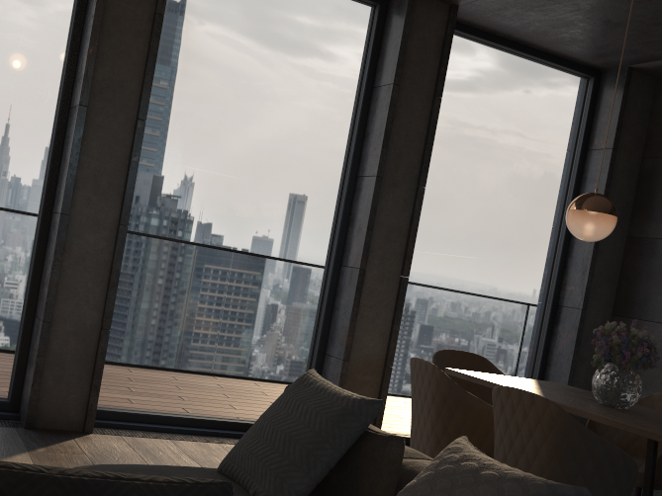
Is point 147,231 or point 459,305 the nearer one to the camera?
point 147,231

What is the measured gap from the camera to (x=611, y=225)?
168 inches

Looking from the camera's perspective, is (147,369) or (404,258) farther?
(404,258)

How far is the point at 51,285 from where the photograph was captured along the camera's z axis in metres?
4.72

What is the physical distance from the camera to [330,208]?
19.1 feet

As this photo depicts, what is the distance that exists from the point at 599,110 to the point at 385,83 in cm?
193

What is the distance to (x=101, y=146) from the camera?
4.84m

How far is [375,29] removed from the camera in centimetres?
587

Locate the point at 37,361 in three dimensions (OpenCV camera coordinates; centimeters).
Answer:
(-162, 62, 471)

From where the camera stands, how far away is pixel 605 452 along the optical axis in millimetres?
3192

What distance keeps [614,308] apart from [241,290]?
115 inches

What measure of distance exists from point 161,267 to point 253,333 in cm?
76

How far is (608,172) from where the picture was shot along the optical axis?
21.5ft

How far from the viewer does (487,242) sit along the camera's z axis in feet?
21.1

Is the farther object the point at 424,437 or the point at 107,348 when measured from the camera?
the point at 107,348

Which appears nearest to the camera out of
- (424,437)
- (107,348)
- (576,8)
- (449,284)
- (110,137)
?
(424,437)

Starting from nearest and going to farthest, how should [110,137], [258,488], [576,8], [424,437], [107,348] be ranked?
[258,488] → [424,437] → [110,137] → [107,348] → [576,8]

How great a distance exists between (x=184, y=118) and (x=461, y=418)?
2.64 meters

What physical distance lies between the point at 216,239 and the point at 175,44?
3.94ft

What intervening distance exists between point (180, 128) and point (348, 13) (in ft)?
4.57

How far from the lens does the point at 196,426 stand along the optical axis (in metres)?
5.43

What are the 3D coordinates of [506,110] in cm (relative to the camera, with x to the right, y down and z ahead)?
(126, -99, 645)

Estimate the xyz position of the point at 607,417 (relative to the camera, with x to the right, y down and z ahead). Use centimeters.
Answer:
(109, 68, 349)
